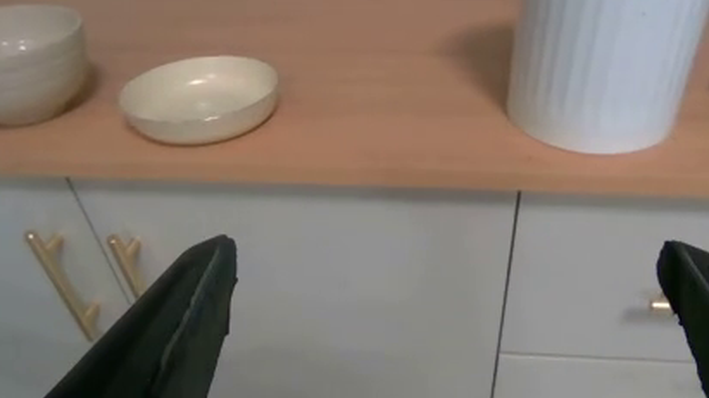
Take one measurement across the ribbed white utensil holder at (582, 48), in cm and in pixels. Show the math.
Real size: about 13.1 cm
Opposite edges: (515, 40), (692, 62)
Apparent size = sqrt((692 - 515)^2 + (62 - 40)^2) = 178 px
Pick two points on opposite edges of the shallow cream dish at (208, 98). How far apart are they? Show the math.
Real size: about 13.5 cm
Opposite edges: (124, 117), (277, 84)
Apparent size = sqrt((277 - 124)^2 + (117 - 84)^2) = 157 px
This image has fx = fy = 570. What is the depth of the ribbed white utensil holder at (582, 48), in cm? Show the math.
Depth = focal length * real size / apparent size = 570 * 13.1 / 178 = 41.9 cm
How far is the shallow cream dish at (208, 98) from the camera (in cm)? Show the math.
Depth = focal length * real size / apparent size = 570 * 13.5 / 157 = 49.0 cm
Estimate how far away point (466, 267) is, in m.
0.514
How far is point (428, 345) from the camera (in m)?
0.601
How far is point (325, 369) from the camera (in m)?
0.648
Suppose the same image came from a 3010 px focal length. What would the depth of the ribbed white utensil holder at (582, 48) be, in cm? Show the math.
Depth = focal length * real size / apparent size = 3010 * 13.1 / 178 = 221.5 cm
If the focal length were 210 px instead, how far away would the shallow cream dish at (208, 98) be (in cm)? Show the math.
Depth = focal length * real size / apparent size = 210 * 13.5 / 157 = 18.1 cm
